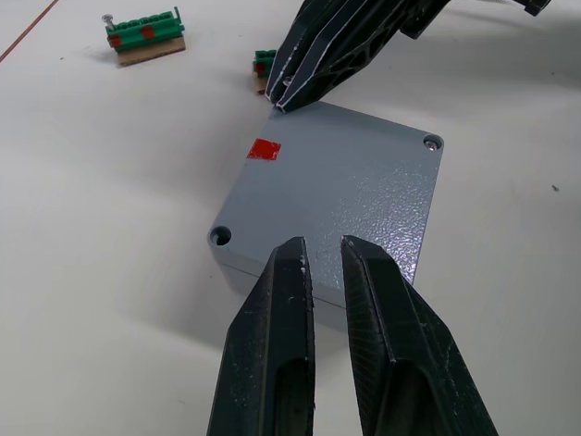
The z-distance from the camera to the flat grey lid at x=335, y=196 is 13 cm.
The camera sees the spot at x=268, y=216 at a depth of 13 cm.
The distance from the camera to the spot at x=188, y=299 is 17 cm.
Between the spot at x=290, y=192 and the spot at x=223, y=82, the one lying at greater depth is the spot at x=223, y=82.
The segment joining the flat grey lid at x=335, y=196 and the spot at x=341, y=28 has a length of 6 cm.
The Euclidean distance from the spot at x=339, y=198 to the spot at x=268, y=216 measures 3 cm.
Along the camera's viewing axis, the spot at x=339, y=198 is 13 cm out.
